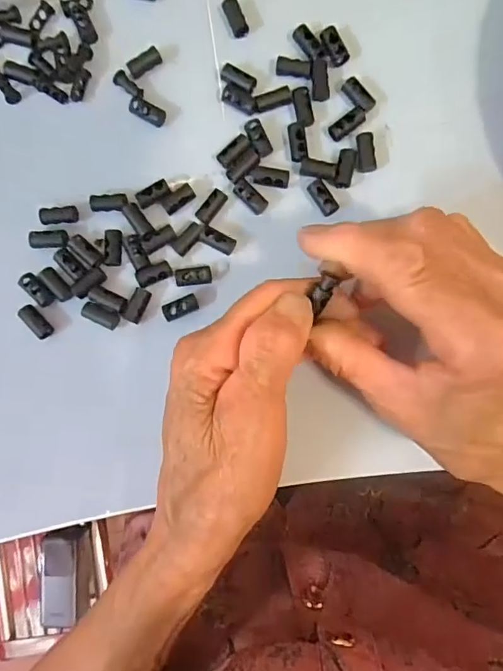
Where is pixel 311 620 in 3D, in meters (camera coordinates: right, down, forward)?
(0.035, 0.166, 0.280)

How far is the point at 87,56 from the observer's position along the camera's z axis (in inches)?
10.03

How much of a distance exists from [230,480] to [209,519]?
0.02 metres

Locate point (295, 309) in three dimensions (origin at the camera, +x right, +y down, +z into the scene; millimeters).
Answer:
(17, -10, 190)

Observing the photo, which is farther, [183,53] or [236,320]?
[183,53]

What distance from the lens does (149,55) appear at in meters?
0.25

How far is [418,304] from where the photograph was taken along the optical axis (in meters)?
0.16

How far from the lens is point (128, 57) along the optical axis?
25.5 centimetres

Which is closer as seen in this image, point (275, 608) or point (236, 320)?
point (236, 320)

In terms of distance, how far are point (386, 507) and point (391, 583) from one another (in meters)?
0.09

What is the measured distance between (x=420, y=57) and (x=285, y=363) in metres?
0.18

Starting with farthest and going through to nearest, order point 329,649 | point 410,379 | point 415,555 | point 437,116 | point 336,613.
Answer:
point 415,555
point 336,613
point 437,116
point 329,649
point 410,379

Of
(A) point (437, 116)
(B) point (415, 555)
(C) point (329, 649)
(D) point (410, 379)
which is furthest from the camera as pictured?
(B) point (415, 555)

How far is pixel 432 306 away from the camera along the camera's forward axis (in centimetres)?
16.2

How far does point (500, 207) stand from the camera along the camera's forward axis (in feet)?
0.79

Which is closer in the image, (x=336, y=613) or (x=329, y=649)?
(x=329, y=649)

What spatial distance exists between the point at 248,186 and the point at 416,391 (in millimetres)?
134

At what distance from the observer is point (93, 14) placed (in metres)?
0.26

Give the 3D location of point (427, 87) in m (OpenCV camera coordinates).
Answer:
(0.090, -0.127, 0.247)

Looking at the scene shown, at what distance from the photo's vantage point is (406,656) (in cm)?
21.7

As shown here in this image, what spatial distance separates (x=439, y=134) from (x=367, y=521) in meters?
0.28

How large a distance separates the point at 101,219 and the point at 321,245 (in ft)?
0.42

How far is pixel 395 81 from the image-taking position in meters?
0.25
